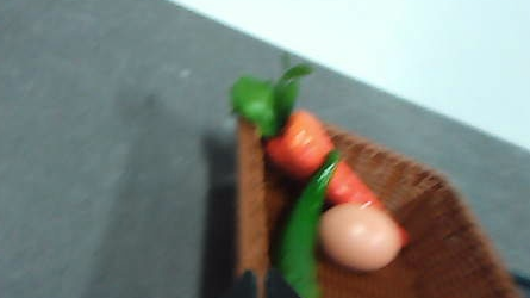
<question>Of two statements, 'the brown wicker basket @ (x=467, y=227) is left of the centre' and 'the brown wicker basket @ (x=467, y=227) is right of the centre', which is true, the first or the second?</question>
<answer>The second</answer>
<question>Which way, left or right, should the brown wicker basket @ (x=467, y=227) be pushed, as seen from the camera, to bring it to the middle of the picture?</question>
<answer>Left</answer>
